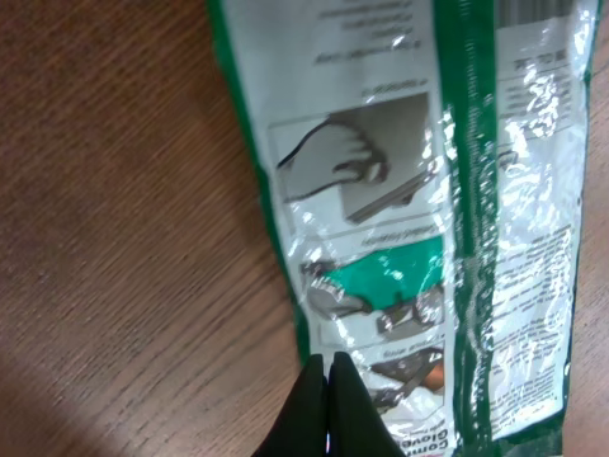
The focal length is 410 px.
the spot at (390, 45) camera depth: 4.6 inches
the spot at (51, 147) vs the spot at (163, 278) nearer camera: the spot at (51, 147)
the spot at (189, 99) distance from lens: 5.1 inches
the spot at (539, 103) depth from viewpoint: 5.3 inches
